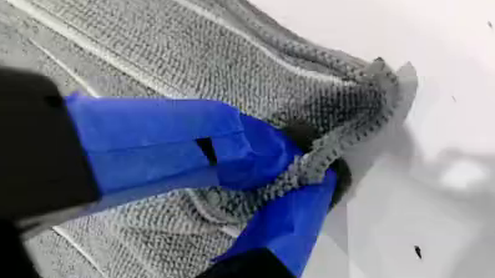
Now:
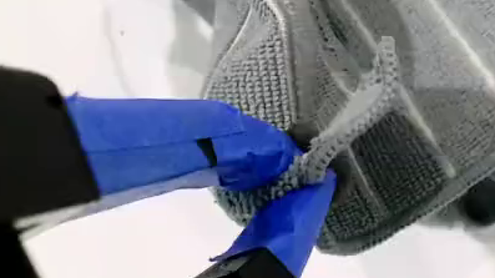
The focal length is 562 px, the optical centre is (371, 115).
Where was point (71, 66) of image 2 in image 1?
out of view
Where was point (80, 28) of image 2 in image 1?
out of view
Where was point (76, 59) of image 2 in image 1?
out of view
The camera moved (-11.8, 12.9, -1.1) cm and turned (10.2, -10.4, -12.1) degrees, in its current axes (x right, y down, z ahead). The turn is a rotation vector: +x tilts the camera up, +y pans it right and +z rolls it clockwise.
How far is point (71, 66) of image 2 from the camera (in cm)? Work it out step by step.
In image 1: out of view, so can't triangulate
Depth by eye ≈ 36.4 cm
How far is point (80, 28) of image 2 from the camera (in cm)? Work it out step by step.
In image 1: out of view, so can't triangulate
Depth by eye ≈ 35.1 cm
